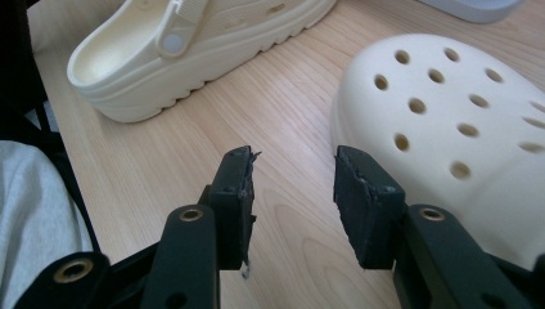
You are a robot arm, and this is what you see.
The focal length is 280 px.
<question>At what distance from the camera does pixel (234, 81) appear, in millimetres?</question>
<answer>Depth: 255 millimetres.</answer>
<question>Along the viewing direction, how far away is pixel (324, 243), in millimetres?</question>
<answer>Close to 177 millimetres.</answer>
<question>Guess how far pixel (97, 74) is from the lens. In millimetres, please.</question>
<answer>It's about 249 millimetres away.</answer>
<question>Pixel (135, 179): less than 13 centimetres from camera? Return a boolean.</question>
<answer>false</answer>
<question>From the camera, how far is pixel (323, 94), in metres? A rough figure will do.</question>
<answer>Looks like 0.23 metres.</answer>
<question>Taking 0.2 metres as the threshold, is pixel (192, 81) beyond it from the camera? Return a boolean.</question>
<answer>true</answer>
